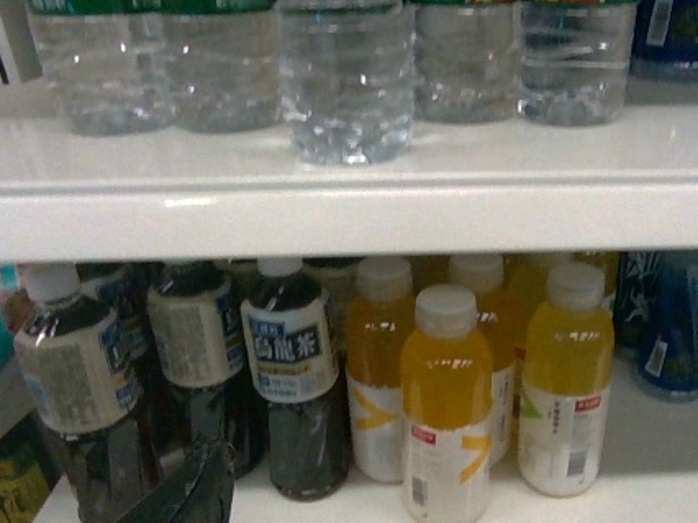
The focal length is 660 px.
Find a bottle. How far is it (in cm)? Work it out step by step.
Position in the image: (446, 359)
Edges: (403, 408), (490, 408)
Size in pixels = 490 - 403 = 87 px
Real size ≈ 5.9 cm
Distance from the camera = focal length × real size / size in pixels = 660 × 5.9 / 87 = 44.8 cm
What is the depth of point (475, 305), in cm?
42.2
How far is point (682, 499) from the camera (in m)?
0.515
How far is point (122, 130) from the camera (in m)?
0.357
